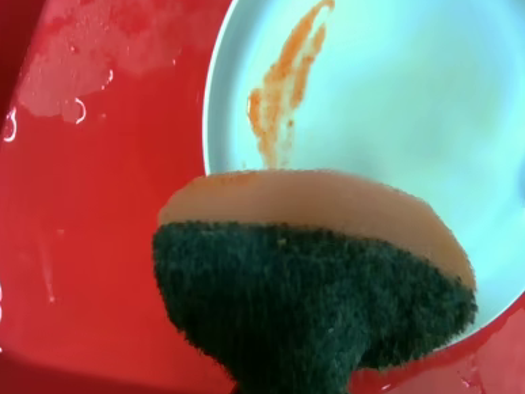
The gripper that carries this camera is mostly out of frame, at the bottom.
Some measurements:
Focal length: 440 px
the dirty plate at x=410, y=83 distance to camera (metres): 0.192
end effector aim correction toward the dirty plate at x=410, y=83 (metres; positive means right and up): [+0.052, +0.043]
